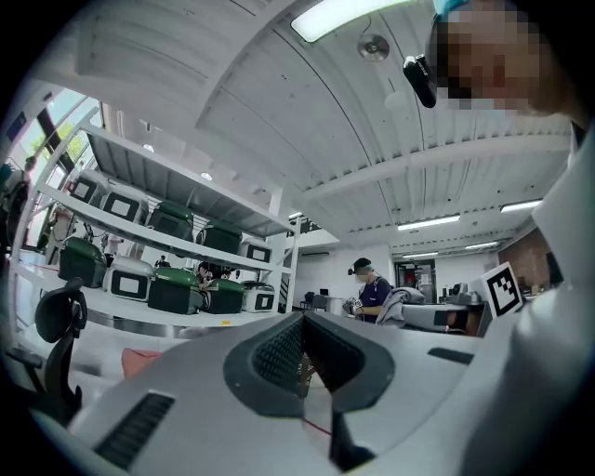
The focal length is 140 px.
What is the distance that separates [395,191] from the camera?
199.8cm

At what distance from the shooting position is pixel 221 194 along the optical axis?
0.872 meters

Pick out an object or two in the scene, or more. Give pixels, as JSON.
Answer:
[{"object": "ceiling strip light", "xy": [346, 16]}]

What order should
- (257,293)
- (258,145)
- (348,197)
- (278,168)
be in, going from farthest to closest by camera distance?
(348,197) → (278,168) → (258,145) → (257,293)

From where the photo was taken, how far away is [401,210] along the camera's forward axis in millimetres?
2431

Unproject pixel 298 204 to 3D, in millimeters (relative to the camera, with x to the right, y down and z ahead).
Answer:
(-8, -612, 2370)

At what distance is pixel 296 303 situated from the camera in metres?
4.953

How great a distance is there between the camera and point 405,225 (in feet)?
7.132

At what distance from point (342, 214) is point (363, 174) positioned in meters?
1.270

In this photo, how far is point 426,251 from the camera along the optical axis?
3.668 metres

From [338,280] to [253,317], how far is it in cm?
391.1

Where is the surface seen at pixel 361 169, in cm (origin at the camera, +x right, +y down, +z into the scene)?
(85.5, -96.9, 173.4)

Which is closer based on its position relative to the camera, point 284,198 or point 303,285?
point 284,198

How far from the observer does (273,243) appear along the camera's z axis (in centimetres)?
173.5

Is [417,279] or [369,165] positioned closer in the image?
[369,165]

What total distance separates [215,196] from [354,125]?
1.539 m

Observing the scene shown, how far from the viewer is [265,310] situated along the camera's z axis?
3.806ft

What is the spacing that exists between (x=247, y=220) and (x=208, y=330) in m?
1.182
